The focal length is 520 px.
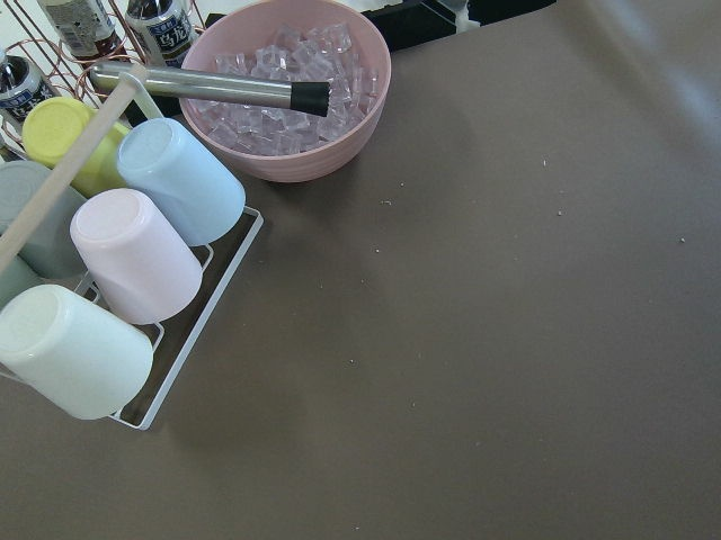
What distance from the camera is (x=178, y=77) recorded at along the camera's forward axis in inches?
16.13

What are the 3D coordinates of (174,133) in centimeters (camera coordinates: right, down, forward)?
(-13.1, -9.8, 36.7)

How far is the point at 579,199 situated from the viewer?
1.678ft

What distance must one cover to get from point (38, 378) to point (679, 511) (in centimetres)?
46.2

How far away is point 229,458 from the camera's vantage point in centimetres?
43.6

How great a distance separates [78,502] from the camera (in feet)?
1.413

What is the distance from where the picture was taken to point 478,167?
21.14 inches

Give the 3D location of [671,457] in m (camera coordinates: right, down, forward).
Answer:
(0.244, 0.145, 0.410)

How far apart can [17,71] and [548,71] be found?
54.2cm

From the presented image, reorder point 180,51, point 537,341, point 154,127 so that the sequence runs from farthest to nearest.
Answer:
point 180,51, point 537,341, point 154,127

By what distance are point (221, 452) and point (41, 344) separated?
0.182m

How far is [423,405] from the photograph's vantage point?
442 mm

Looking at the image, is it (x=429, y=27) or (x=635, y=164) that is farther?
(x=429, y=27)

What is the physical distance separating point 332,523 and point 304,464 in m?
0.050

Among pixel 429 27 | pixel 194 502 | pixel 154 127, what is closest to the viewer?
pixel 154 127

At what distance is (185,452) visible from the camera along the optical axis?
441mm

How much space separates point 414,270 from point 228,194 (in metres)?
0.185

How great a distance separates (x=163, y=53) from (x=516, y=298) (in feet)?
1.438

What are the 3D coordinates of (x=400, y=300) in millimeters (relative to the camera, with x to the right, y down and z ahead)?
(36, 26, 483)

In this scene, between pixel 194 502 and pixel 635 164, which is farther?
pixel 635 164

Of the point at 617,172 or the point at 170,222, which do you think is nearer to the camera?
the point at 170,222

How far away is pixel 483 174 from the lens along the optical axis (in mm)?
533

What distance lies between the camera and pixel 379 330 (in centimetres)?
47.2
